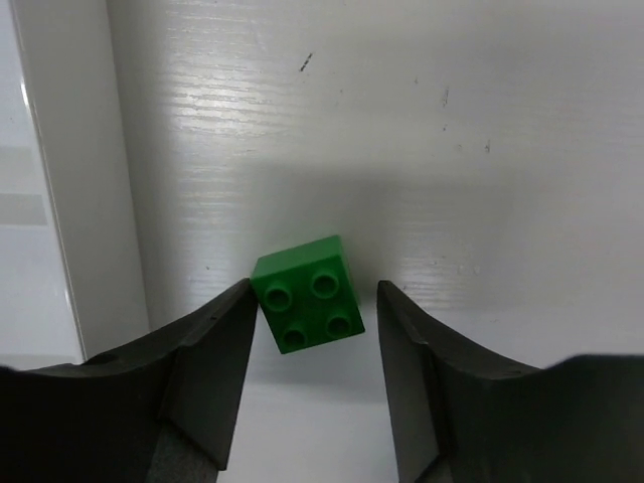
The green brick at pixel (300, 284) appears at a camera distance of 5.0 inches.
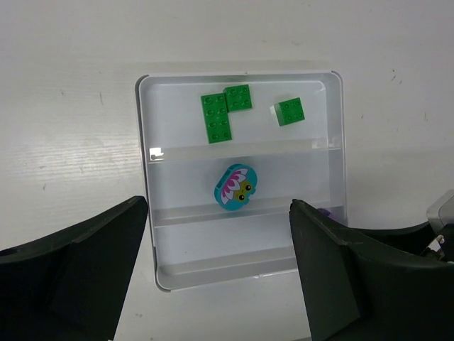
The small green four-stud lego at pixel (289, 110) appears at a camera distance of 14.9 inches.
